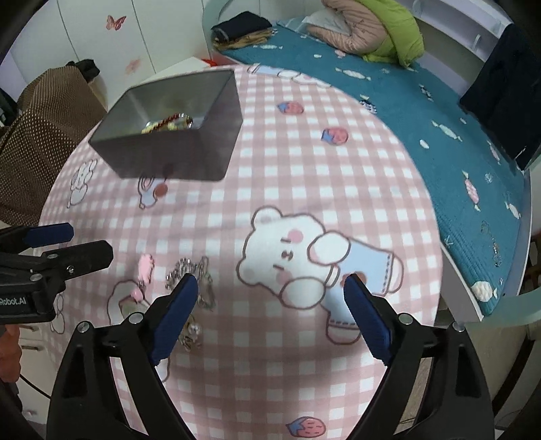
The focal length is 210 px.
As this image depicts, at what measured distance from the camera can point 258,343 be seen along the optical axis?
135mm

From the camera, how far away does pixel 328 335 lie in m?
0.134

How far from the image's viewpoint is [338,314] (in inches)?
5.51

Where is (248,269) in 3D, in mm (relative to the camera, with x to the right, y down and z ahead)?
(-17, 38, 157)

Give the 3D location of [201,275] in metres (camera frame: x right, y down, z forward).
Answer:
(-0.055, 0.044, 0.157)

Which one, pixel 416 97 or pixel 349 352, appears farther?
pixel 416 97

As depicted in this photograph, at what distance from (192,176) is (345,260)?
0.155 m

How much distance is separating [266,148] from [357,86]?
0.786 m

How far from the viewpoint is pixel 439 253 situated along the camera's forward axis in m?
0.149

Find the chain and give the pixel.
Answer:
[188, 270]

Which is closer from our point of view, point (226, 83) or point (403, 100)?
point (226, 83)

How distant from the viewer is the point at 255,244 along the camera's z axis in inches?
6.49

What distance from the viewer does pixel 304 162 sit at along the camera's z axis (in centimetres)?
19.3

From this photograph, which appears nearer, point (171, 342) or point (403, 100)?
point (171, 342)

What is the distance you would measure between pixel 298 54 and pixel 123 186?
1071mm

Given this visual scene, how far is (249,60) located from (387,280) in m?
1.087

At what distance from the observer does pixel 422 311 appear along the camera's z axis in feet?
0.432

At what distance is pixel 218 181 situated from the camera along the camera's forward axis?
19.0 cm
